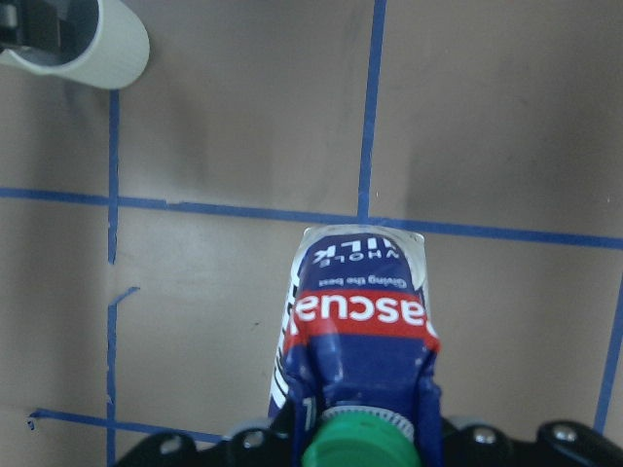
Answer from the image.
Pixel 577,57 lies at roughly 38 centimeters from the camera.
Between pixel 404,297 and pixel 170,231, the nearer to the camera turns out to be pixel 404,297.
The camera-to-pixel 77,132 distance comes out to 44 centimeters.
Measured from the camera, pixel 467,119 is 40 centimeters away.
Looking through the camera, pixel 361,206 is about 42 centimeters away.
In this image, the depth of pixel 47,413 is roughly 49 centimeters.
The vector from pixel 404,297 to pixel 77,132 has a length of 40 centimeters.
